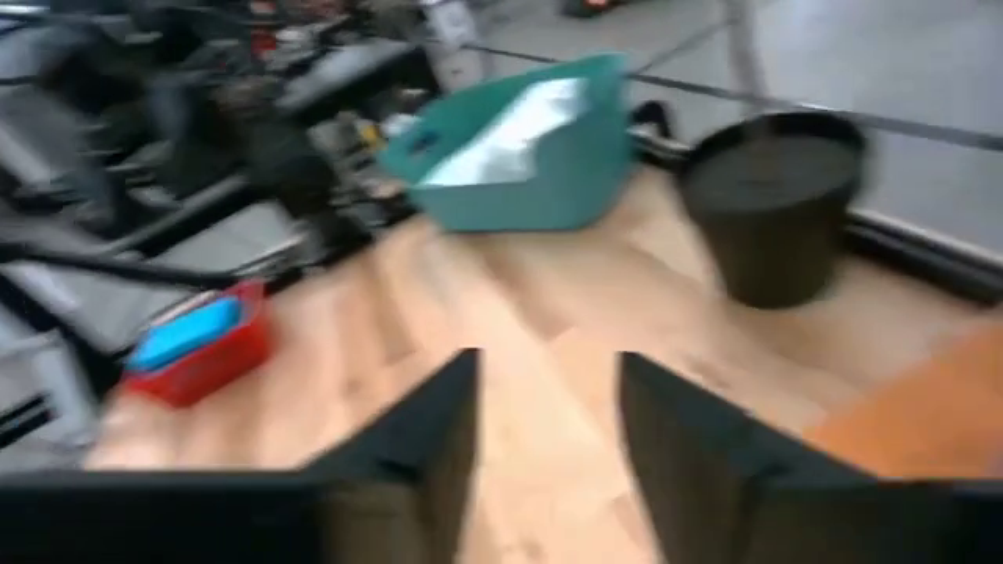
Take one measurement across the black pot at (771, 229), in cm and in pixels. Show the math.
Actual size ≈ 14.1 cm
Edges: (772, 115), (772, 307)
Size in pixels = 307 - 115 = 192 px
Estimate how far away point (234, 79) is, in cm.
36.2
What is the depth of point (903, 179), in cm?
163.3
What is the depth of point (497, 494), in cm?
33.5
